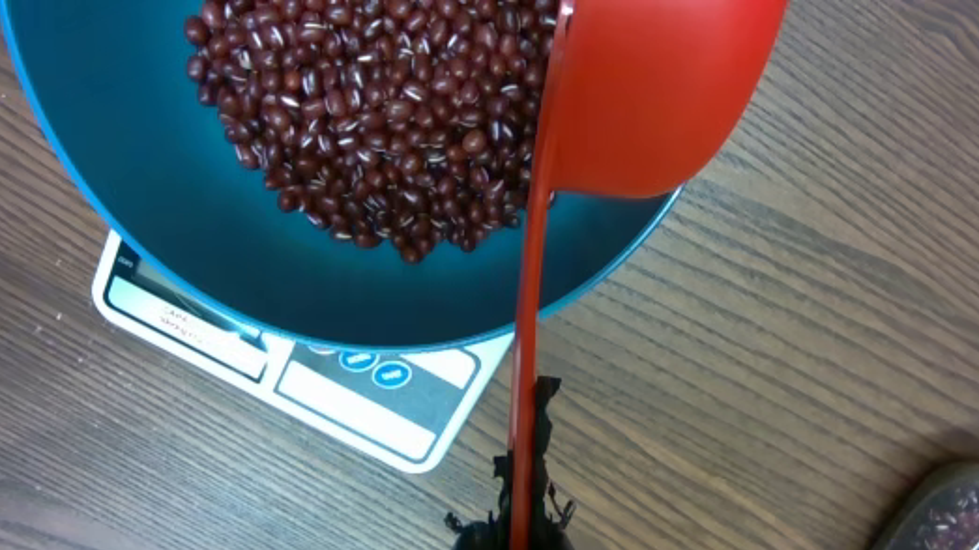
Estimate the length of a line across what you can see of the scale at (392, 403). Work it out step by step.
True size ≈ 15.1 cm
Opposite edges: (101, 311), (472, 407)
Apparent size = √((472 - 101)² + (407 - 311)²) = 383 px
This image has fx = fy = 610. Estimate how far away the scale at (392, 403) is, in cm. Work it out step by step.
Distance from the camera = focal length · true size / apparent size = 610 · 15.1 / 383 = 24.0 cm
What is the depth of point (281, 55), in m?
0.18
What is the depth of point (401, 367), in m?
0.24
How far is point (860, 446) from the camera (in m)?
0.27
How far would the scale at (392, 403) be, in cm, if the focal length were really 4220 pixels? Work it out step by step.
Distance from the camera = focal length · true size / apparent size = 4220 · 15.1 / 383 = 166.4 cm
